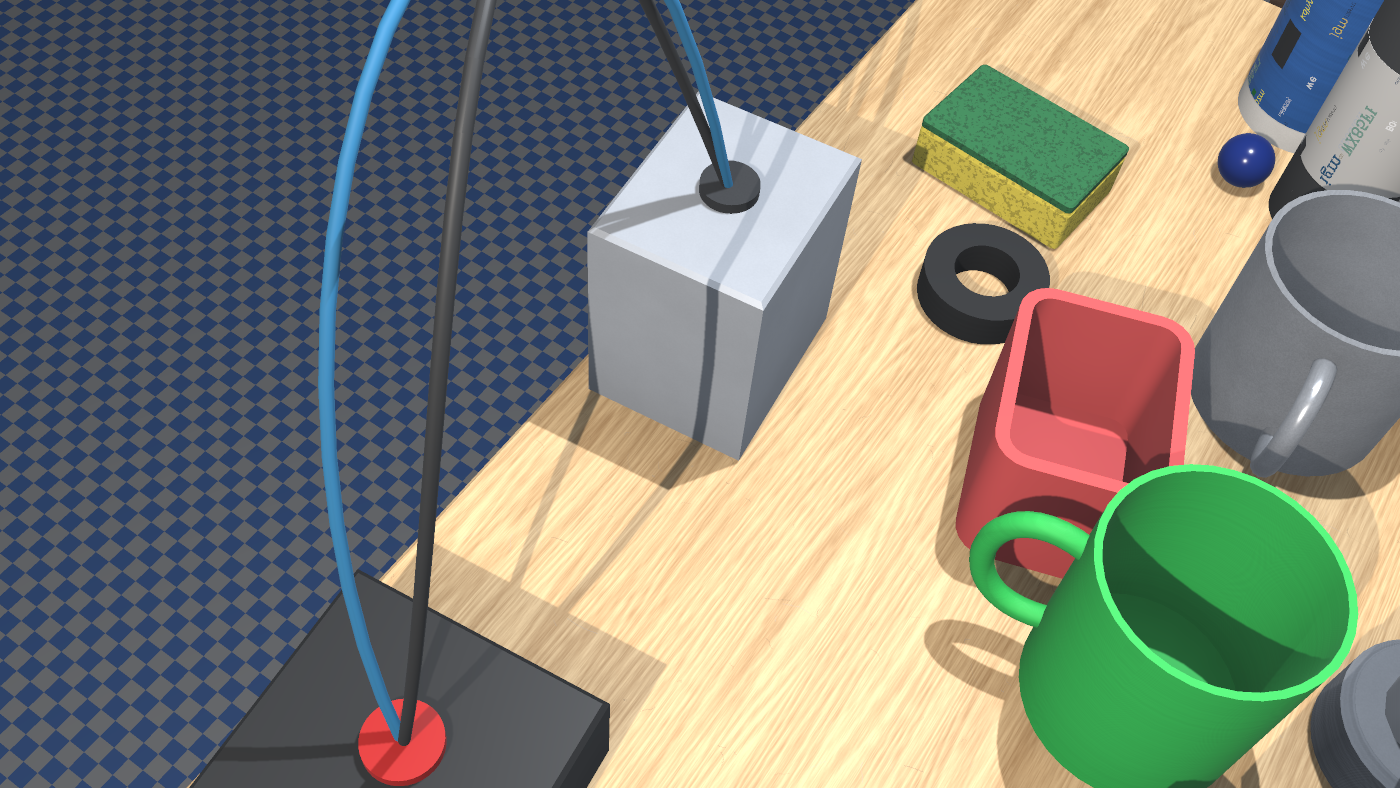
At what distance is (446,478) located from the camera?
1.544m

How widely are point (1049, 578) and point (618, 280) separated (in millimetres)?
225

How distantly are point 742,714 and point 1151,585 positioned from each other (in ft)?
0.593

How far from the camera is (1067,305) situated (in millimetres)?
585

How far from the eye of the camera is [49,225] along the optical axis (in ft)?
5.631

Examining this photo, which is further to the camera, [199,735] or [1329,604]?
[199,735]

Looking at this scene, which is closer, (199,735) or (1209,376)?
(1209,376)

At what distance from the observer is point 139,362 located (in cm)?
160.7

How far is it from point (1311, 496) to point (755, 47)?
4.882 ft

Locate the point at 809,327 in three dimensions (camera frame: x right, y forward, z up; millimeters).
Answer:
(50, 630, 31)

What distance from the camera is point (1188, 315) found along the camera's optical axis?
679mm

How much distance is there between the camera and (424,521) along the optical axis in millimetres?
354

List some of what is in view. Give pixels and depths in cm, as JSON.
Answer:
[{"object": "mug", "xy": [1195, 605], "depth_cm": 56.8}]

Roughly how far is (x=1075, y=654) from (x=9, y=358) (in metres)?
1.456

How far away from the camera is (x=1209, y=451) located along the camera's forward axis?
63.3cm

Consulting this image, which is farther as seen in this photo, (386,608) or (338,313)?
(338,313)

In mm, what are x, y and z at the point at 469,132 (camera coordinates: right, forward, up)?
(-51, 303, 58)

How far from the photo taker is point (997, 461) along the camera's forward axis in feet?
1.783
